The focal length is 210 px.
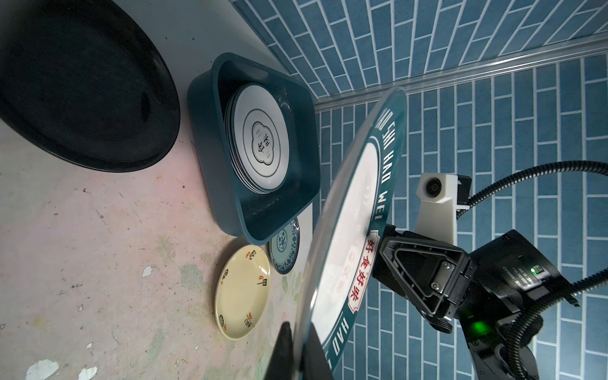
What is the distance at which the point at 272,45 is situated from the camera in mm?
508

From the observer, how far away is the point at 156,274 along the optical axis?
0.834 ft

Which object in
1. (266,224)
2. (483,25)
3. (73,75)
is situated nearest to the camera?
(73,75)

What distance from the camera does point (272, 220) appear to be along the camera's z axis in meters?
0.40

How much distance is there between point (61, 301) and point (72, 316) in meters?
0.02

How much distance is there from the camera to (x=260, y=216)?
1.372 feet

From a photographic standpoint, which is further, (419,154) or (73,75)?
(419,154)

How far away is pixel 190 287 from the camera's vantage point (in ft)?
0.97

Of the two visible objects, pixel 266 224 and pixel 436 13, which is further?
pixel 436 13

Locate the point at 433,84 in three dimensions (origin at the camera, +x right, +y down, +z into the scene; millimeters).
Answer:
(406, -341, 627)

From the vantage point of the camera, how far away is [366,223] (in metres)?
0.18

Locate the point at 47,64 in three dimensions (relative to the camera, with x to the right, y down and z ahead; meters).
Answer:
(-0.198, -0.108, 0.171)

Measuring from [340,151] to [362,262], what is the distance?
62.4 cm

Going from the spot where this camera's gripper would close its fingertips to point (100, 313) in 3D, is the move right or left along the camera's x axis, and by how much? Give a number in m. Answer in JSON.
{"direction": "left", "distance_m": 0.188}

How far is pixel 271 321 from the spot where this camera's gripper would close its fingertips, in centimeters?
45.0

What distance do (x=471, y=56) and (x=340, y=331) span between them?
28.67 inches

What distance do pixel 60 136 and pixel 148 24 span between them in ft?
0.54

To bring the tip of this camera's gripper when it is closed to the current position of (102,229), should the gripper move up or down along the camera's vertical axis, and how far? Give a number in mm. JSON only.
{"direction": "up", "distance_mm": 32}

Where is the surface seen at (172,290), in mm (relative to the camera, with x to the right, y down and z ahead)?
(-157, 98, 273)

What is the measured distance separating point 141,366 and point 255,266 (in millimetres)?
221

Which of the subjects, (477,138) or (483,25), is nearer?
(483,25)

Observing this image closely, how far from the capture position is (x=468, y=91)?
603mm

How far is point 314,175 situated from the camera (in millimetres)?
567

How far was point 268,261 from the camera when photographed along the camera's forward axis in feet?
1.47

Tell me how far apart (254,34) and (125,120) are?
13.08 inches

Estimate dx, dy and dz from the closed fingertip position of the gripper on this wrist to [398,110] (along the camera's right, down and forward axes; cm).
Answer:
(5.9, -10.2, 2.7)

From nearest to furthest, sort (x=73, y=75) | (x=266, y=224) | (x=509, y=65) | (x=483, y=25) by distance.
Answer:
(x=73, y=75) → (x=266, y=224) → (x=483, y=25) → (x=509, y=65)
